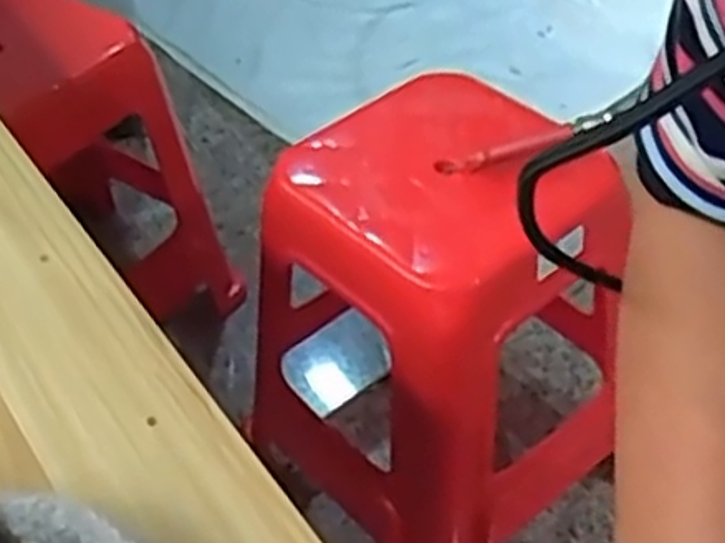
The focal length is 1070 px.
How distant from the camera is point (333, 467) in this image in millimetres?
1353

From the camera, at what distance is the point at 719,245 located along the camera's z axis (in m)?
0.380

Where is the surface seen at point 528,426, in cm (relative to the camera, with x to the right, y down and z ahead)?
(22.8, 21.2, 148.5)

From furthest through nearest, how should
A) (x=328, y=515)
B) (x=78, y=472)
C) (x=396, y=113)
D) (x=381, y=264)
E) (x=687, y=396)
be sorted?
(x=328, y=515) > (x=396, y=113) > (x=381, y=264) > (x=78, y=472) > (x=687, y=396)

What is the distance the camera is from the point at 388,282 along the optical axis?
3.559 ft

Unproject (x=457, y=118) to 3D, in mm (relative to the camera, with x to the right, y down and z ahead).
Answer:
(106, -171, 1190)

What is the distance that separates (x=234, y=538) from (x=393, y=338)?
1.708 ft

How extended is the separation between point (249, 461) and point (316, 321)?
83.8 cm

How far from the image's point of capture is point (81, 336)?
0.710m

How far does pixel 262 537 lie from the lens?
1.944 feet

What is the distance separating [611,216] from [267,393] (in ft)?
1.698

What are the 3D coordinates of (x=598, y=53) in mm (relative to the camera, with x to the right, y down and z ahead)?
(462, -427, 2096)

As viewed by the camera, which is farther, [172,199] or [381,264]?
[172,199]

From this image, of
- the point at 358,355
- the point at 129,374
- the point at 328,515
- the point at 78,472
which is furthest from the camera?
the point at 358,355

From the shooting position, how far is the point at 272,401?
1379 mm

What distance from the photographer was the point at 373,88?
2127 mm

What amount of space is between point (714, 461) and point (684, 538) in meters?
0.028

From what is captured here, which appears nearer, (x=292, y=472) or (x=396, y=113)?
(x=396, y=113)

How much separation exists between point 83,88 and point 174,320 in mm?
412

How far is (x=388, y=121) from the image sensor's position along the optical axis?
3.991 ft

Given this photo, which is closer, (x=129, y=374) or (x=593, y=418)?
(x=129, y=374)

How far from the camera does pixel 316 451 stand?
1357 millimetres

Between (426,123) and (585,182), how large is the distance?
19.7 cm
